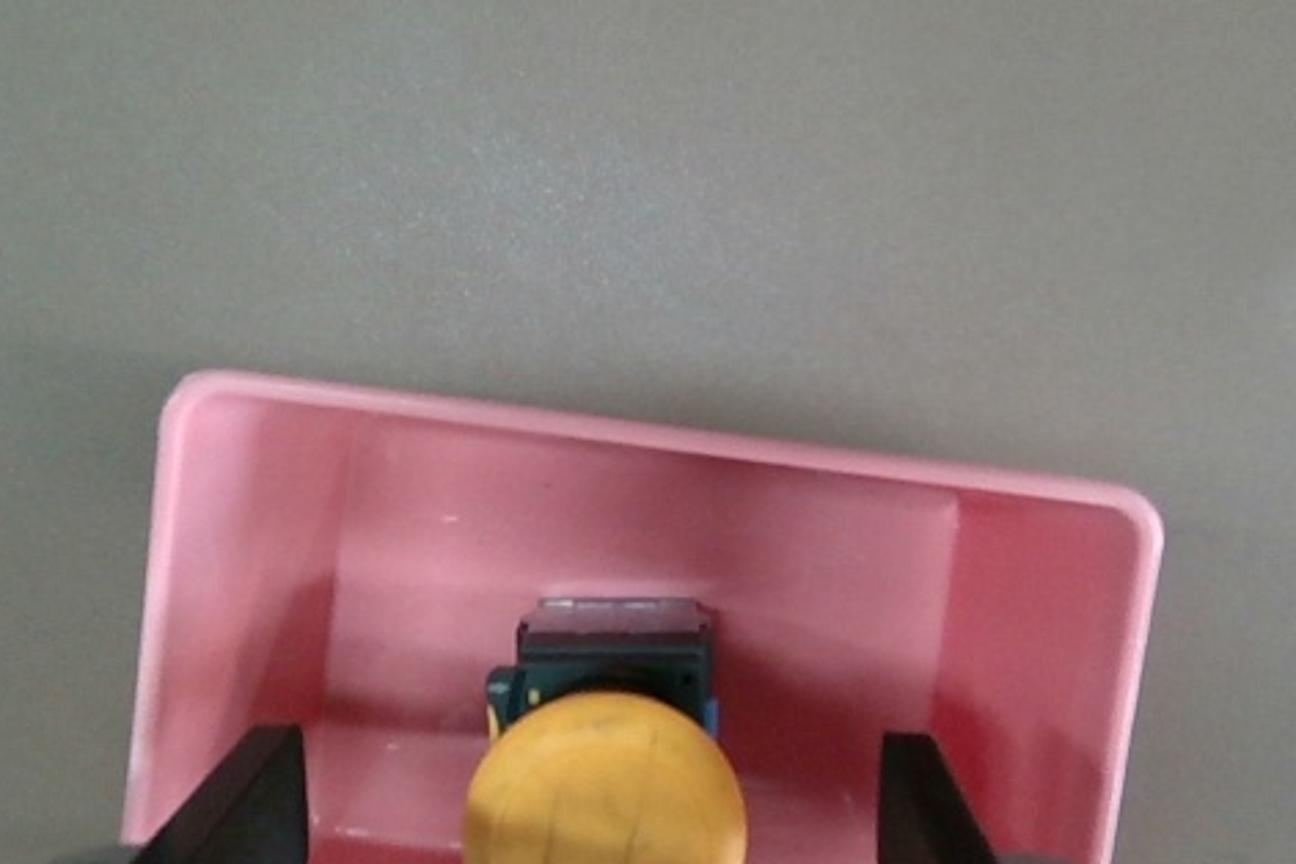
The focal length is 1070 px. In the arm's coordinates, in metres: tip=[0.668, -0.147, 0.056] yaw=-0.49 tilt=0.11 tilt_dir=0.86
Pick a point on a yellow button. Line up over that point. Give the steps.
Yellow button: pixel (606, 807)
Where the gripper would land: (602, 766)
Offset right in the picture ~ 0.001 m
Offset up in the picture ~ 0.004 m
Picture right, in the arm's axes = (cos(yaw), sin(yaw)) = (cos(-0.49), sin(-0.49)) = (0.882, -0.471)
Picture up, in the arm's axes = (-sin(yaw), cos(yaw)) = (0.471, 0.882)
Move = offset right * picture right + offset up * picture up = 0.001 * (0.882, -0.471) + 0.004 * (0.471, 0.882) = (0.003, 0.003) m
New position = tip + move = (0.668, -0.147) + (0.003, 0.003) = (0.671, -0.144) m
Length of the move = sqrt(0.003**2 + 0.003**2) = 0.004 m
Lined up already (within 0.02 m)? 0.004 < 0.02, so yes
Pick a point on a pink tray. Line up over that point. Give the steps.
Pink tray: pixel (356, 540)
Where the gripper would land: (602, 766)
Offset right in the picture ~ -0.052 m
Offset up in the picture ~ 0.028 m
Picture right, in the arm's axes = (cos(yaw), sin(yaw)) = (cos(-0.49), sin(-0.49)) = (0.882, -0.471)
Picture up, in the arm's axes = (-sin(yaw), cos(yaw)) = (0.471, 0.882)
Move = offset right * picture right + offset up * picture up = -0.052 * (0.882, -0.471) + 0.028 * (0.471, 0.882) = (-0.033, 0.049) m
New position = tip + move = (0.668, -0.147) + (-0.033, 0.049) = (0.635, -0.098) m
Length of the move = sqrt((-0.033)**2 + 0.049**2) = 0.059 m
Lined up already (within 0.02 m)? 0.059 >= 0.02, so no
